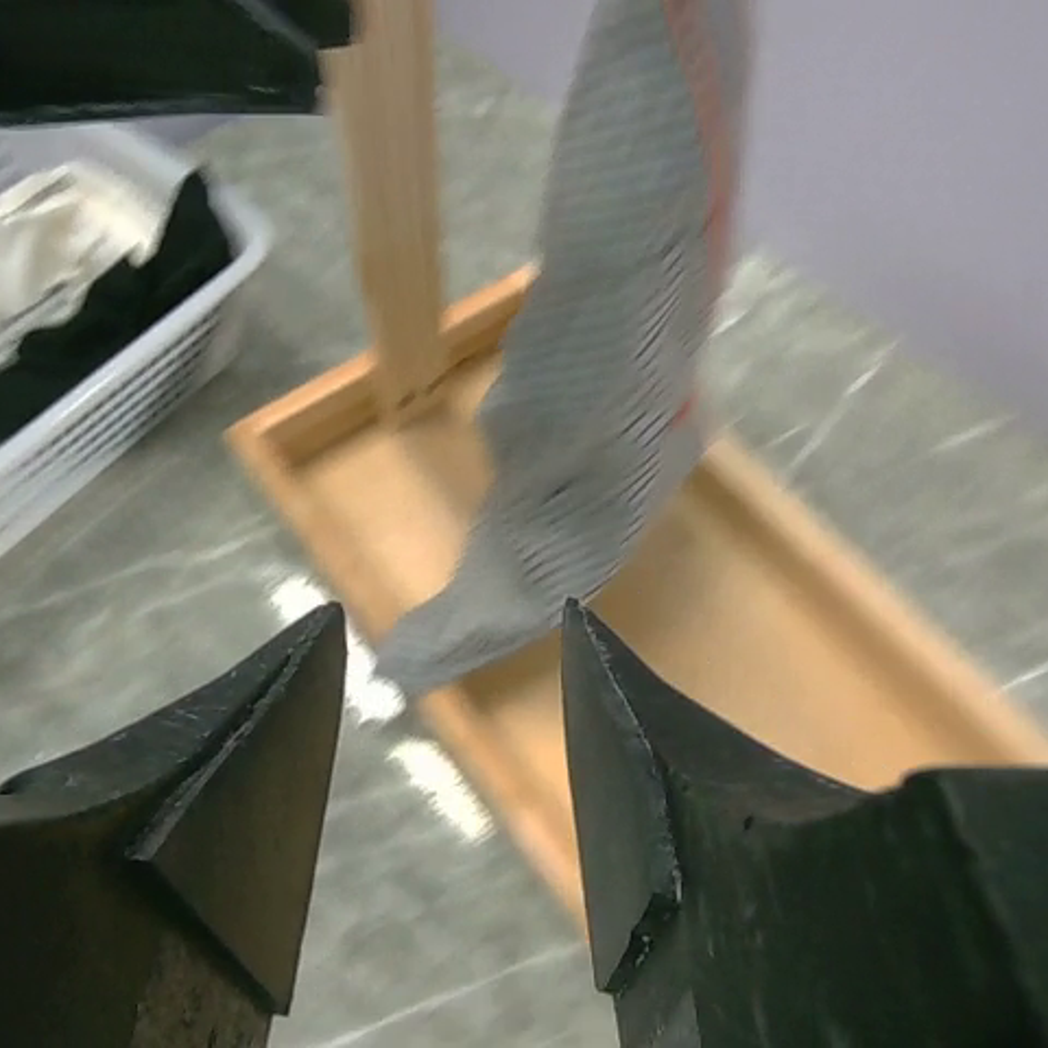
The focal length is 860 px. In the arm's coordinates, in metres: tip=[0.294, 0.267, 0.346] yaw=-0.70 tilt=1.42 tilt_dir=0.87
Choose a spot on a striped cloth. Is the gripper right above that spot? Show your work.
Striped cloth: pixel (586, 420)
Going straight down, the gripper lands at: (485, 896)
Error right in the image ≈ 0.046 m
Error up in the image ≈ 0.170 m
Image right, in the arm's axes = (cos(yaw), sin(yaw)) = (cos(-0.70), sin(-0.70)) = (0.765, -0.644)
Image up, in the arm's axes = (-sin(yaw), cos(yaw)) = (0.644, 0.765)
Move = error right × image right + error up × image up = 0.046 × (0.765, -0.644) + 0.170 × (0.644, 0.765) = (0.145, 0.100) m
Target = tip + move = (0.294, 0.267) + (0.145, 0.100) = (0.439, 0.367) m
Distance to move = √(0.145² + 0.100²) = 0.176 m
Lined up (within 0.02 m)? 0.176 ≥ 0.02, so no
